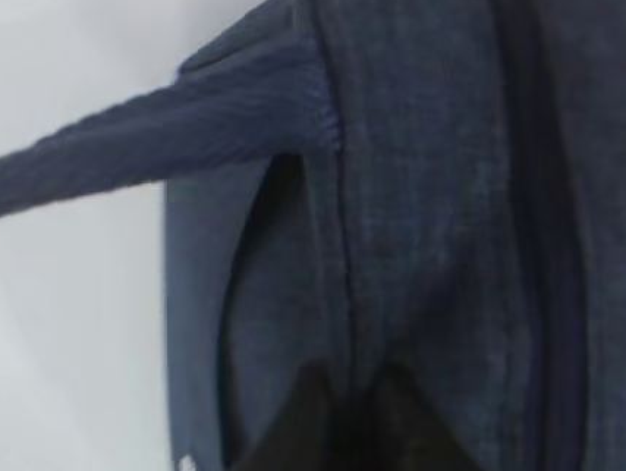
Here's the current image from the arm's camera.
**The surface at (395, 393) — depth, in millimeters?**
104

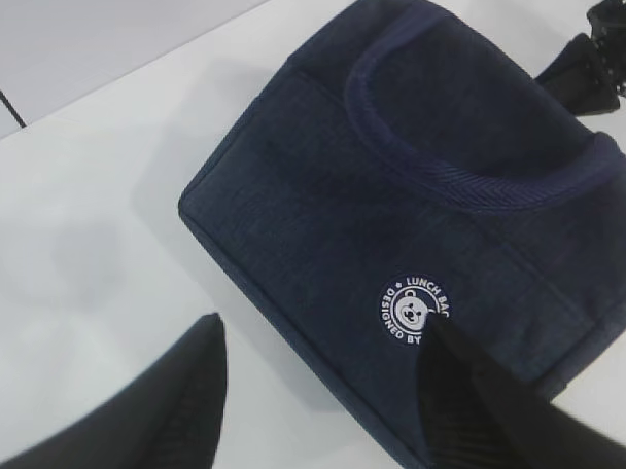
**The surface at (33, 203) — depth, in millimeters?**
418

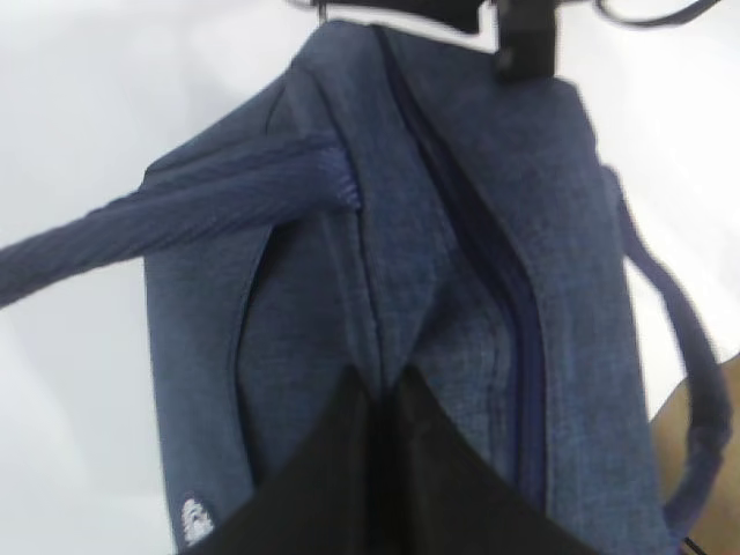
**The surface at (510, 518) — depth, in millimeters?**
68

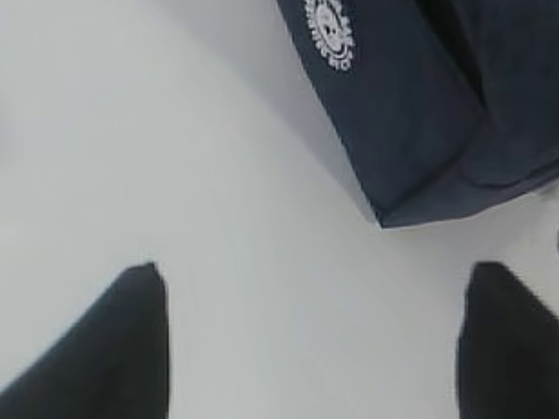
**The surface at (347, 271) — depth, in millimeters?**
351

